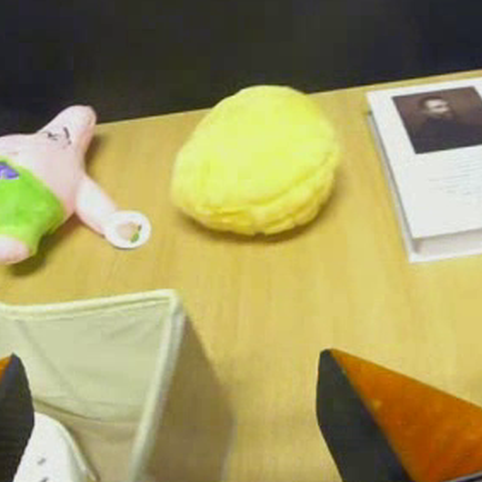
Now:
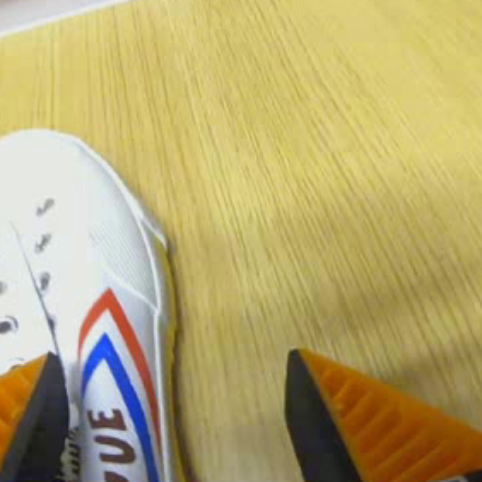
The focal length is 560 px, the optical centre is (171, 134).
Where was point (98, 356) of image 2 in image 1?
out of view
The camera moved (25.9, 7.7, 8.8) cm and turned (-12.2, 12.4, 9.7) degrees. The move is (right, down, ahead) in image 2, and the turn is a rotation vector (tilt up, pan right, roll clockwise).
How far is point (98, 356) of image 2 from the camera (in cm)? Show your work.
In image 1: out of view, so can't triangulate
Estimated depth ≈ 14.9 cm
